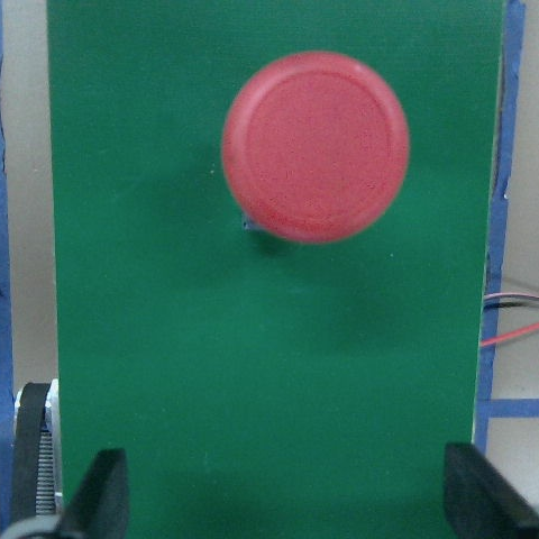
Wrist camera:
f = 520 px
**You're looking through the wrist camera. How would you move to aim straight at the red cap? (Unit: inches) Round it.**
You'd go 0 inches right and 4 inches up.

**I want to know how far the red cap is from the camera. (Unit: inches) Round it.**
Approximately 5 inches.

